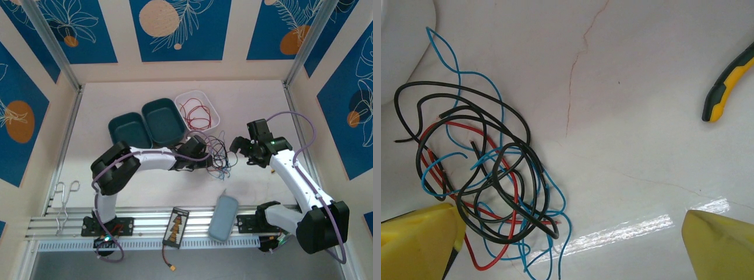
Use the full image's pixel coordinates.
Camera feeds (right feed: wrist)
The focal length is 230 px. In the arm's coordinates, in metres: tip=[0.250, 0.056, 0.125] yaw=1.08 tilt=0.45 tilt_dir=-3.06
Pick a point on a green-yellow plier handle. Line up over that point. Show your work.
Green-yellow plier handle: at (728, 90)
Spot straight below the gripper: (601, 167)
Offset right in the image ≈ 0.088 m
Offset up in the image ≈ 0.062 m
Image right, in the arm's axes = (cos(yaw), sin(yaw)) = (cos(1.08), sin(1.08)) = (0.471, 0.882)
Image up, in the arm's axes = (-sin(yaw), cos(yaw)) = (-0.882, 0.471)
Move = offset right × image right + offset up × image up = 0.088 × (0.471, 0.882) + 0.062 × (-0.882, 0.471) = (-0.013, 0.107) m
New position = tip + move = (0.250, 0.056) + (-0.013, 0.107) = (0.237, 0.163) m
Distance to move = √((-0.013)² + 0.107²) = 0.108 m
Already lined up (within 0.02 m)? 0.108 ≥ 0.02, so no
